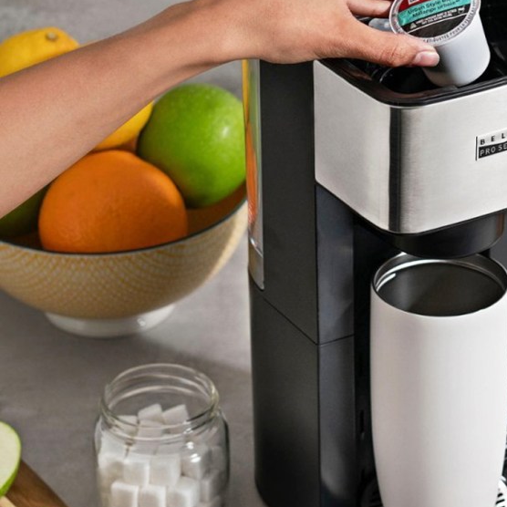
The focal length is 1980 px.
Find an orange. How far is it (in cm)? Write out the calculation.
Location: (110, 205)
Edge pixels: (41, 212), (183, 201)
Apparent size = √((183 − 41)² + (212 − 201)²) = 142 px
Physical size ≈ 8.3 cm
Depth = focal length × physical size / apparent size = 1980 × 8.3 / 142 = 115.7 cm
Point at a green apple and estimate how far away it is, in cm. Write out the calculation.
Location: (197, 141)
Edge pixels: (181, 86), (215, 201)
Apparent size = √((215 − 181)² + (201 − 86)²) = 120 px
Physical size ≈ 7.3 cm
Depth = focal length × physical size / apparent size = 1980 × 7.3 / 120 = 120.5 cm
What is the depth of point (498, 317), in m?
0.985
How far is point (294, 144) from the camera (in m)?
0.983
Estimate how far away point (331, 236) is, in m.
0.990
